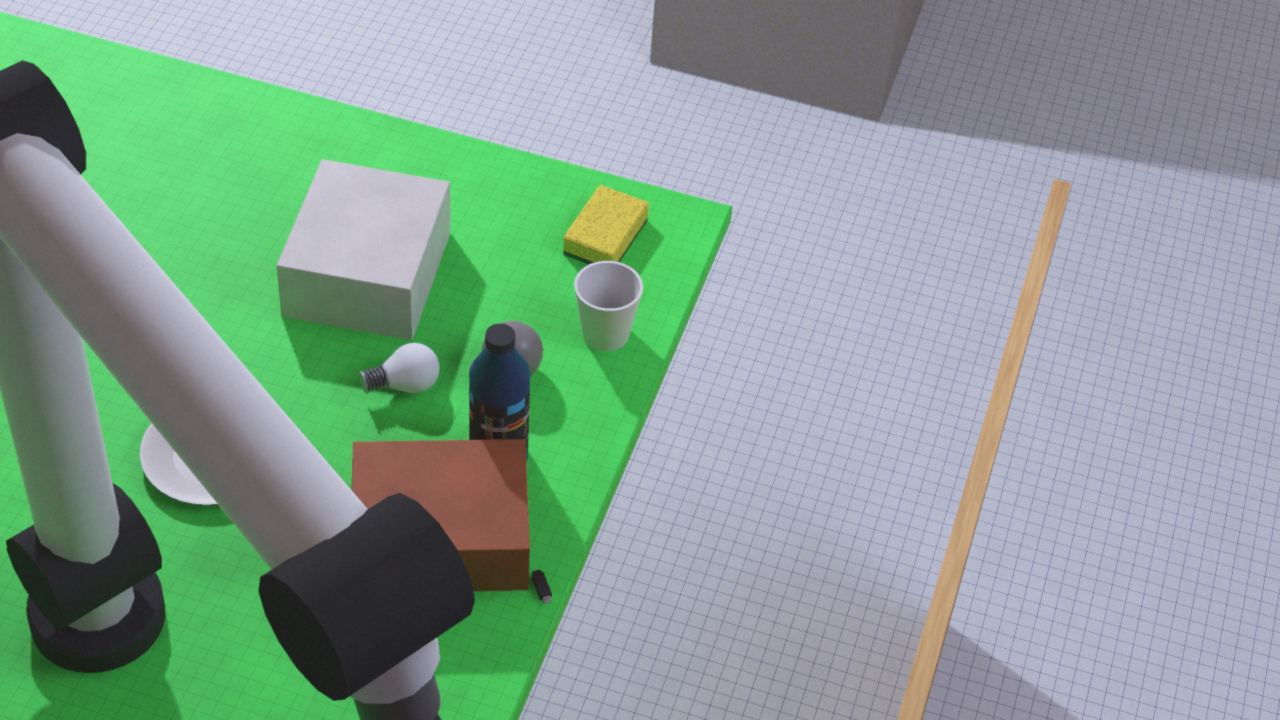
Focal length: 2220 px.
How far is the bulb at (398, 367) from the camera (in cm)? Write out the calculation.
Actual size ≈ 7.3 cm
Edges: (370, 368), (438, 367)
Apparent size = √((438 - 370)² + (368 - 367)²) = 68 px
Distance = focal length · actual size / apparent size = 2220 · 7.3 / 68 = 238.3 cm
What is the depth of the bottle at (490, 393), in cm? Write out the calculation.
Actual size ≈ 6.0 cm
Edges: (469, 393), (529, 393)
Apparent size = 529 - 469 = 60 px
Distance = focal length · actual size / apparent size = 2220 · 6.0 / 60 = 222.0 cm
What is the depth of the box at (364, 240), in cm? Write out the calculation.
Actual size ≈ 19.0 cm
Edges: (349, 328), (378, 169)
Apparent size = √((378 - 349)² + (328 - 169)²) = 162 px
Distance = focal length · actual size / apparent size = 2220 · 19.0 / 162 = 260.4 cm
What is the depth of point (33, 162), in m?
1.667
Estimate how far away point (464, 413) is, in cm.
238.8
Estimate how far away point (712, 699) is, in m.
2.980
